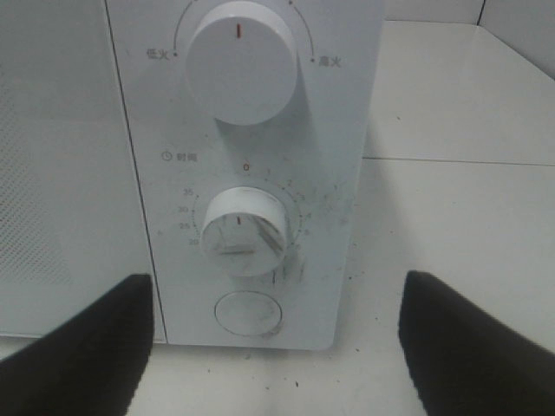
[request] camera to the spot at (x=207, y=305) distance pls
No need to be exact.
[reply] 9 inches
[request] Point to the timer knob. Answer "skip" if you can't see it.
[reply] (x=244, y=232)
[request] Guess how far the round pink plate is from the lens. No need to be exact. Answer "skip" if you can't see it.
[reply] skip
